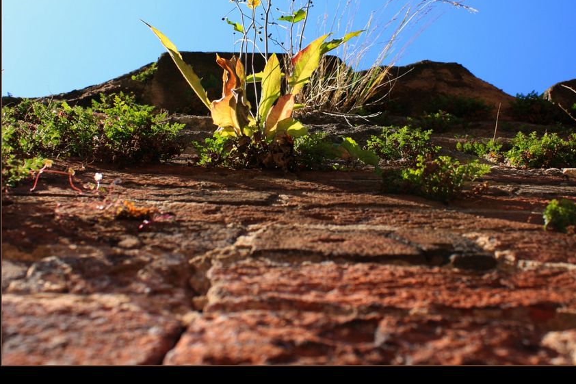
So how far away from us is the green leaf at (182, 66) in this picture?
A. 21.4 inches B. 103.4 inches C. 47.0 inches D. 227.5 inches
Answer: C
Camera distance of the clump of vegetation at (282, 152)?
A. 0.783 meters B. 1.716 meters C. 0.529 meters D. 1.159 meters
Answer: D
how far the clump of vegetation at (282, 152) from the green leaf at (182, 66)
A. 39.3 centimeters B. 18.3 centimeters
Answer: B
